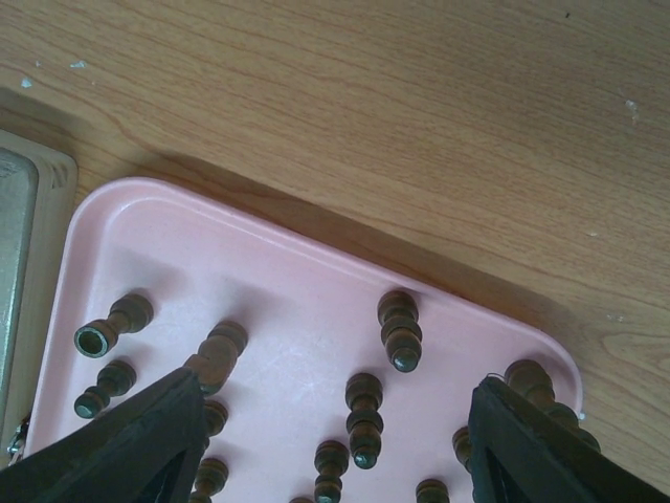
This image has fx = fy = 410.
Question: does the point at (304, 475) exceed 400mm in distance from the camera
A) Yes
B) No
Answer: B

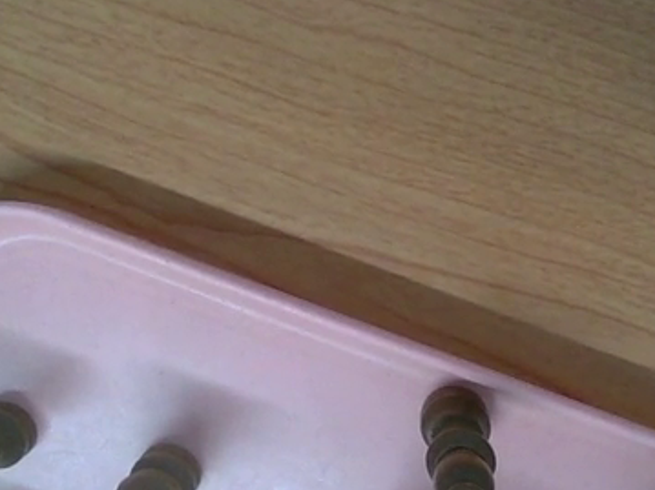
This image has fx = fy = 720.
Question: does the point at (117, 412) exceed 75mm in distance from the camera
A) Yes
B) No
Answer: A

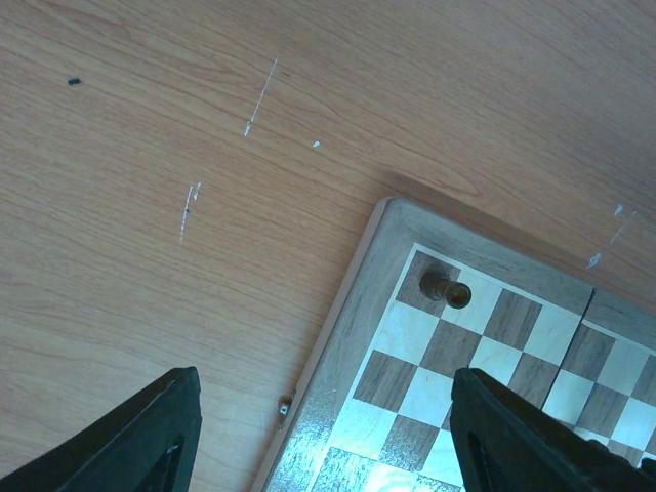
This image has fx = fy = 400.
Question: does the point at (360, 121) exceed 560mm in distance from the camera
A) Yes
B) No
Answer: B

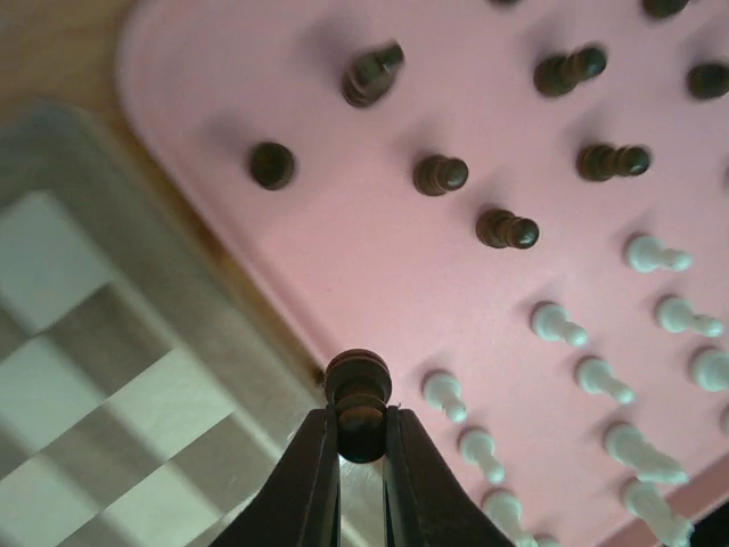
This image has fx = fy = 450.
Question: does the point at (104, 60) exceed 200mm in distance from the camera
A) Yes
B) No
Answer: B

